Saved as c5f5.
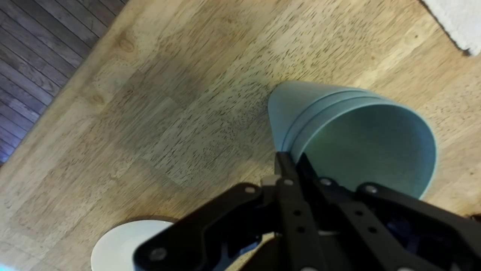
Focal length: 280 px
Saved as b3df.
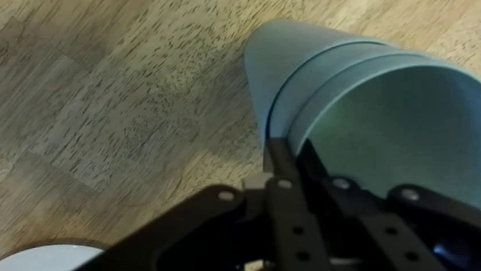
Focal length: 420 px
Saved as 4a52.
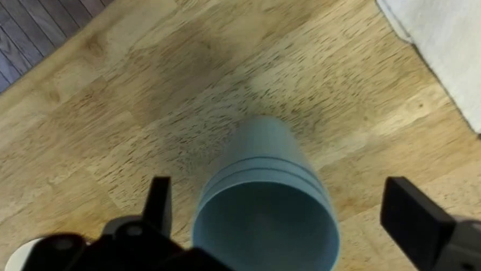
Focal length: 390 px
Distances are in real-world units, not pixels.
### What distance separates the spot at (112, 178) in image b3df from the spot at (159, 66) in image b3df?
0.106 m

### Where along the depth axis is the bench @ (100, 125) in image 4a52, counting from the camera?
0.386 m

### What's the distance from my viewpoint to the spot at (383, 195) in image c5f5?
0.116 m

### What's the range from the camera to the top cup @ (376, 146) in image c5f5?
0.204 m

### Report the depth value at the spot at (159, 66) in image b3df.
0.312 m

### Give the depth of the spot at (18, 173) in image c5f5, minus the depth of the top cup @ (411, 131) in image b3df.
0.121 m

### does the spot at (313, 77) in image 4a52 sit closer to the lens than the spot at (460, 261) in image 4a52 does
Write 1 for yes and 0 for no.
0

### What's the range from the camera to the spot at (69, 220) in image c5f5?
0.368 m

